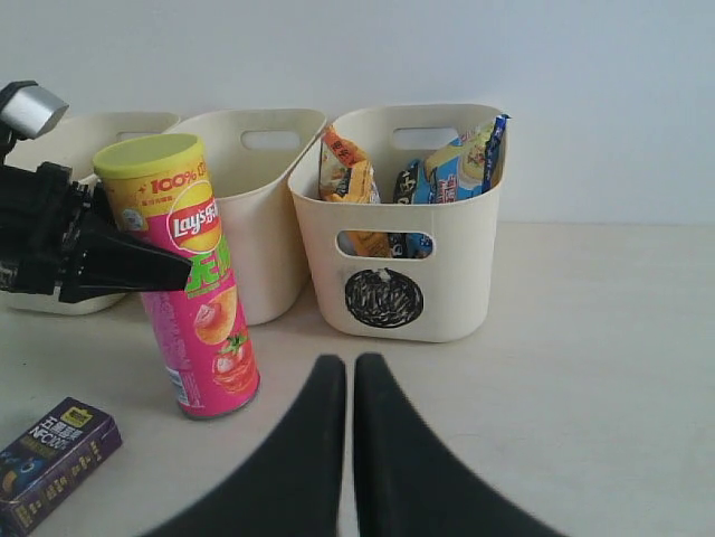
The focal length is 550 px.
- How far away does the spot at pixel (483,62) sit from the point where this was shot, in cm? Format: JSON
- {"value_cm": 57.1}
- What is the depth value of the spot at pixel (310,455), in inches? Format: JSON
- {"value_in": 3.0}
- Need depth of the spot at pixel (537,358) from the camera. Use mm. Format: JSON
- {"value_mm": 457}
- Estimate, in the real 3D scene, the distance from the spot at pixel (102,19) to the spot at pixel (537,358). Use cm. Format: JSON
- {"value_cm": 60.8}
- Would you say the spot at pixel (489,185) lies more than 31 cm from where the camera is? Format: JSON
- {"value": true}
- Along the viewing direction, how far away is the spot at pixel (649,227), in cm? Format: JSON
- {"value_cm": 61.7}
